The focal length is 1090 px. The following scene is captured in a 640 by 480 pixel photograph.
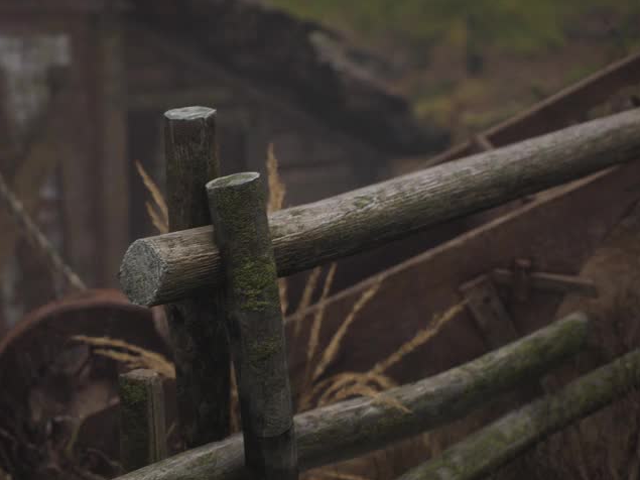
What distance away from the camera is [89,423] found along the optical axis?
4.03 meters

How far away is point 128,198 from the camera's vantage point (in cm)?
859

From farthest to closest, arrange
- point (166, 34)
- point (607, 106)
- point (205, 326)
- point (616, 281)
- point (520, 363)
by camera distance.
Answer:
point (166, 34) > point (607, 106) > point (616, 281) > point (520, 363) > point (205, 326)

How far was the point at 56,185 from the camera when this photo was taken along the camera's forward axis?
811cm

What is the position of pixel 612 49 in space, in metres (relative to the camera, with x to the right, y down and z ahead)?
(2.41, -1.57, 9.14)

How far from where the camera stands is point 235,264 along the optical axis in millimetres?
2747

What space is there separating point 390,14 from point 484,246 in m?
9.48

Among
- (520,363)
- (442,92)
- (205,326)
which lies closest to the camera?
(205,326)

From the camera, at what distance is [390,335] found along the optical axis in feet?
13.3

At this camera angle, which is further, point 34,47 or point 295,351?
point 34,47

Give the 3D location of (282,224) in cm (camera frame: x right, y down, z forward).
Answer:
(-10, -4, 292)

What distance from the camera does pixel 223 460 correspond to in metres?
2.90

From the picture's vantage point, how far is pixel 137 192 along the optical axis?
902cm

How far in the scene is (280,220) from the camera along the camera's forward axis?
115 inches

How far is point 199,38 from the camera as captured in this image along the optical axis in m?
8.74

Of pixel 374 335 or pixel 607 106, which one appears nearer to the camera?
pixel 374 335

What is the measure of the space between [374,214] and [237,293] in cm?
56

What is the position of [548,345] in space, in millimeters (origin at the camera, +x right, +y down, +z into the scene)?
(832, 384, 3979)

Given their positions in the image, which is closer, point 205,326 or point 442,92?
point 205,326

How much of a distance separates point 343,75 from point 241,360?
643cm

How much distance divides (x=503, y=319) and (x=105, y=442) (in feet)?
5.19

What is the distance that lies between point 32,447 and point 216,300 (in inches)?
59.7

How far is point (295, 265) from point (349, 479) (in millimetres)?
1378
